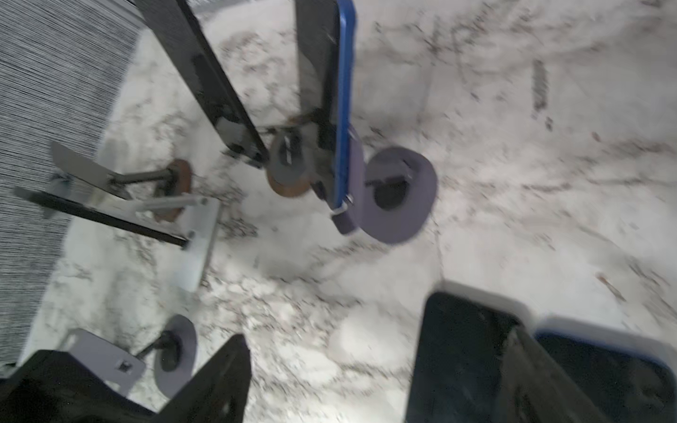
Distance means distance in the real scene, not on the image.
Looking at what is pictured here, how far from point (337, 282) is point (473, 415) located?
0.465 ft

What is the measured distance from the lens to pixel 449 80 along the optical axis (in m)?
0.272

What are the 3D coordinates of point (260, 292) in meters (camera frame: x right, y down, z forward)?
(-0.082, 0.079, 0.362)

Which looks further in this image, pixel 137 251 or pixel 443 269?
pixel 137 251

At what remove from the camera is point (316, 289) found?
32.0 centimetres

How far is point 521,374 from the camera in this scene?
8.4 centimetres

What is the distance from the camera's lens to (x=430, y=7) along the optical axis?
29.5 centimetres

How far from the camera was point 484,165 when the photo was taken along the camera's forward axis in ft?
0.802

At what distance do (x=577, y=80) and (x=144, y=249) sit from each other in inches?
22.67

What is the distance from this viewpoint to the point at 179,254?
448 mm

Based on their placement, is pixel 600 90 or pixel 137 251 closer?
pixel 600 90

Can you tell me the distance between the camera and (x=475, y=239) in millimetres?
242

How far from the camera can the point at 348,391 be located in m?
0.283

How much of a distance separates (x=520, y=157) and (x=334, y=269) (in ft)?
0.611

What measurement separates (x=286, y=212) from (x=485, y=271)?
0.212 metres

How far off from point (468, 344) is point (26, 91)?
0.888 metres

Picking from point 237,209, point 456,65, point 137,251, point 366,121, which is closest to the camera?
point 456,65

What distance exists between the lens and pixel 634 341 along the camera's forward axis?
0.183m

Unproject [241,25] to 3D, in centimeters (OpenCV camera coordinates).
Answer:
(-15.4, -27.7, 48.9)

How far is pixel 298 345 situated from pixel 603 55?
340 mm

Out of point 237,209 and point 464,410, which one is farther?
point 237,209

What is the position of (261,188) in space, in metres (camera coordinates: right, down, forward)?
(-0.092, -0.029, 0.392)

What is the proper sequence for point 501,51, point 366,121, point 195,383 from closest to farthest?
point 195,383 → point 501,51 → point 366,121
